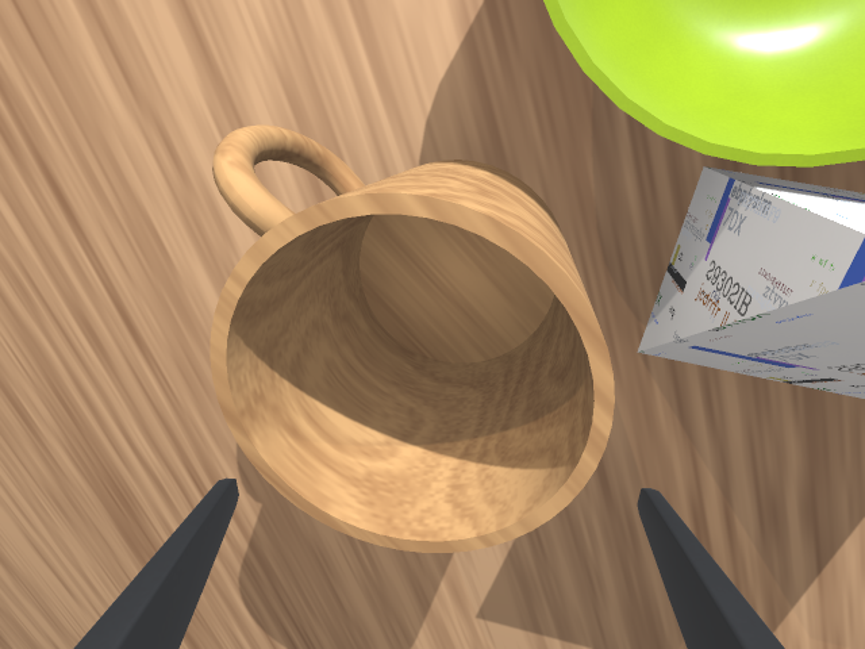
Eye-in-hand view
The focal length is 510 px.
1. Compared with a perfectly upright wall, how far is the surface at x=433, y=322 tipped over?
90°
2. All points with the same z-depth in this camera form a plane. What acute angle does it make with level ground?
26°
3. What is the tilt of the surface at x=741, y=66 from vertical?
46°
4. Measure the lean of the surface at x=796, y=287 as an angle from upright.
0°
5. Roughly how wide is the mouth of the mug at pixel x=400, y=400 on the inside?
8.9 cm
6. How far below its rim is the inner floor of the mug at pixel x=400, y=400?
9.5 cm
